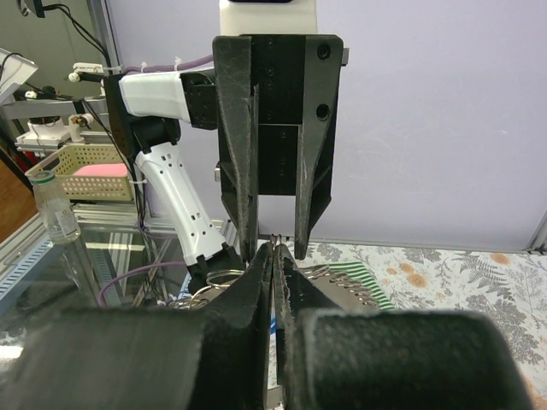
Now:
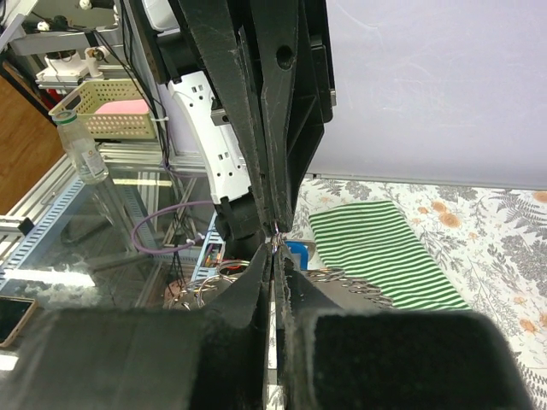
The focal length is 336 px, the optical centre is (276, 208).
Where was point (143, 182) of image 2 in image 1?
[114, 246]
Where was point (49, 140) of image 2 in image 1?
[18, 201]
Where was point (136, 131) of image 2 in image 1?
[112, 192]
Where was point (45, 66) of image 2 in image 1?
[26, 130]
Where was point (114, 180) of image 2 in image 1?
[85, 243]
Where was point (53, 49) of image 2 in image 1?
[38, 114]
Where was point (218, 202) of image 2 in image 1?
[194, 262]
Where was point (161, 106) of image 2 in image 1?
[139, 170]
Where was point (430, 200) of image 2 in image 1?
[398, 261]
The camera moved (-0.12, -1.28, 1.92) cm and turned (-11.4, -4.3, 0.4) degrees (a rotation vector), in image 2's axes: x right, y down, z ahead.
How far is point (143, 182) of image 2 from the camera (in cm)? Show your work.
Match in image 1: (114, 246)
Lens distortion: small
With the camera's turn undone = (114, 246) rotated by (11.4, 4.3, -0.4) degrees = (145, 180)
Disparity in x = 145 − 143 = 2 px, too small to triangulate
Estimated depth ≈ 79.9 cm
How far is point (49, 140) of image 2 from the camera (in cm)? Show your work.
Match in image 1: (18, 201)
Lens distortion: small
With the camera's turn undone = (18, 201) rotated by (11.4, 4.3, -0.4) degrees = (50, 137)
Disparity in y = 137 − 140 = -3 px, too small to triangulate
Estimated depth ≈ 214.5 cm
